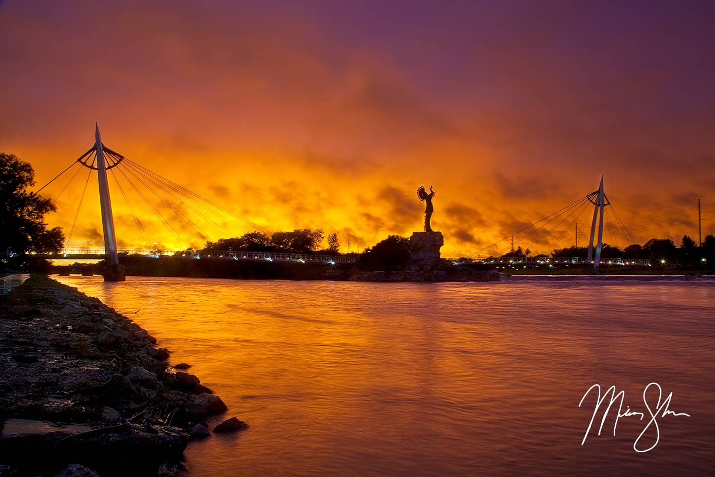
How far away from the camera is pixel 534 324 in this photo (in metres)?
23.3

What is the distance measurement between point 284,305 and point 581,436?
1185 inches

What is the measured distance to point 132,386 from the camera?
7.14m

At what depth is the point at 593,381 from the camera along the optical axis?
10.5 m

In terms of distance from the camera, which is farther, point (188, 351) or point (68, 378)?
point (188, 351)

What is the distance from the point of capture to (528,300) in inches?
1642

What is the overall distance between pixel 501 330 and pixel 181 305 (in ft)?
69.5

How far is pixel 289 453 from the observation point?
630 cm

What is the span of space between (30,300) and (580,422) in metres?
19.1

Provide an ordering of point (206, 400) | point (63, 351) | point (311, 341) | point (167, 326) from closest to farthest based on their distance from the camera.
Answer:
point (206, 400) < point (63, 351) < point (311, 341) < point (167, 326)

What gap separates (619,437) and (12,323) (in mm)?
13385

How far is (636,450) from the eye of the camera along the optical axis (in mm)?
6309

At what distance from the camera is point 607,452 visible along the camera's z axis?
247 inches

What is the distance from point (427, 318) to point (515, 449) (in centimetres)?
2032

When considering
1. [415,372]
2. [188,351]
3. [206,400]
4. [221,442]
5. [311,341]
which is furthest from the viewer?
[311,341]

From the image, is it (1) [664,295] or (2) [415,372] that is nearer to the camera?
(2) [415,372]

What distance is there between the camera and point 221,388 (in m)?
9.67

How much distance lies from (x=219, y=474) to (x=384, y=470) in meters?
1.88

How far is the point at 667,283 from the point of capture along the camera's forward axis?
73.4 meters

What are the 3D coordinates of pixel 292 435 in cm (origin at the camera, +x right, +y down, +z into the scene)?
(-91, 277, 695)

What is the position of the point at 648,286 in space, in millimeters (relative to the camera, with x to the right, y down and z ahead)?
(39161, 6454, 66438)

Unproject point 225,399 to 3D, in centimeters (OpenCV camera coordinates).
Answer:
(-235, 287, 877)
